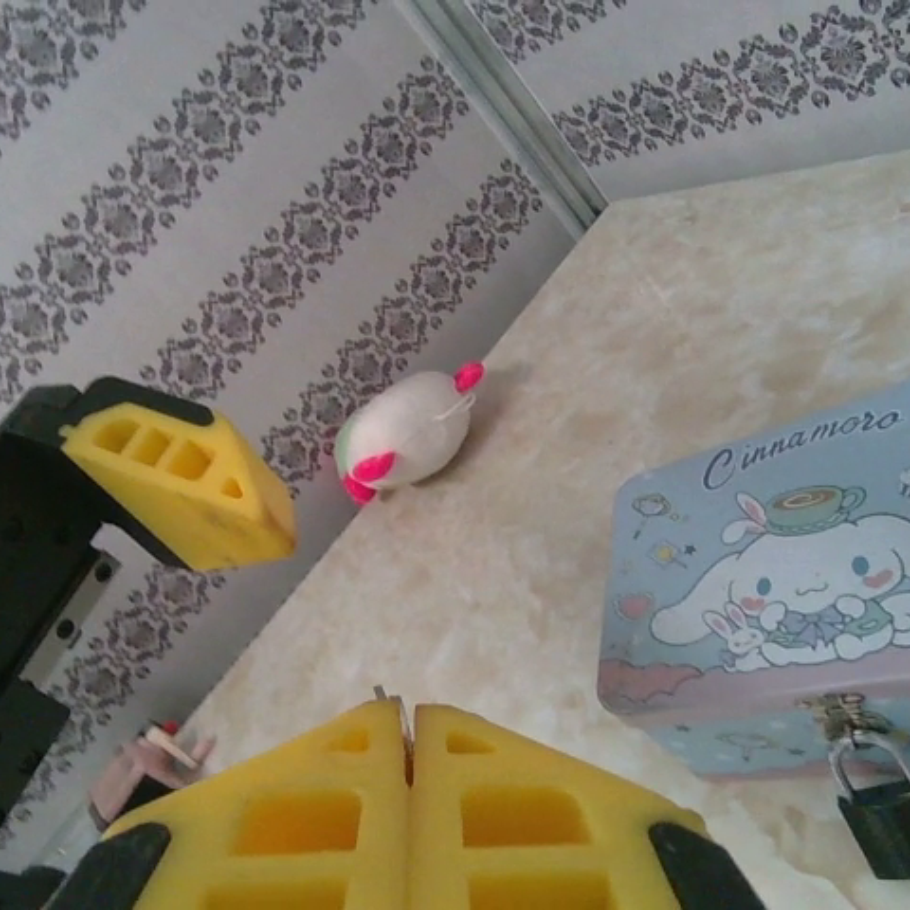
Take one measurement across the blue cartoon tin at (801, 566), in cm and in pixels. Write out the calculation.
Actual span: about 14.4 cm
Edge pixels: (801, 421), (801, 770)
Apparent span = 770 - 421 = 349 px
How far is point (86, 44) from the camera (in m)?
0.63
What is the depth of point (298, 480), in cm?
78.3
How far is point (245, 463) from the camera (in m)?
0.18
